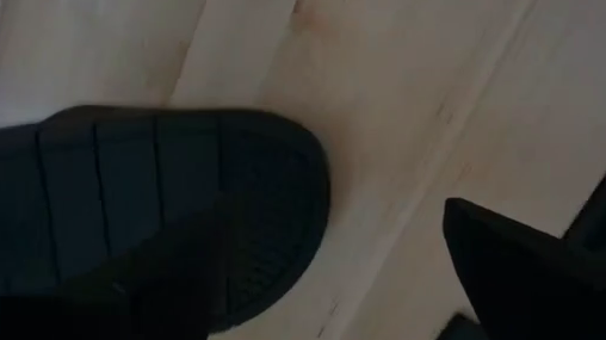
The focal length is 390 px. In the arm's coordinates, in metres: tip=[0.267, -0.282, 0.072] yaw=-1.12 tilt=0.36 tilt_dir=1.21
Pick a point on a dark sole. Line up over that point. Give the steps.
Dark sole: pixel (48, 195)
Spot straight below the gripper: (367, 177)
Error right in the image ≈ -0.129 m
Error up in the image ≈ -0.003 m
Image right, in the arm's axes = (cos(yaw), sin(yaw)) = (cos(-1.12), sin(-1.12)) = (0.436, -0.900)
Image up, in the arm's axes = (-sin(yaw), cos(yaw)) = (0.900, 0.436)
Move = error right × image right + error up × image up = -0.129 × (0.436, -0.900) + (-0.003) × (0.900, 0.436) = (-0.059, 0.115) m
Goal = tip + move = (0.267, -0.282) + (-0.059, 0.115) = (0.208, -0.167) m
Length of the move = √((-0.059)² + 0.115²) = 0.129 m
Lined up before moving (within 0.02 m)? 0.129 ≥ 0.02, so no
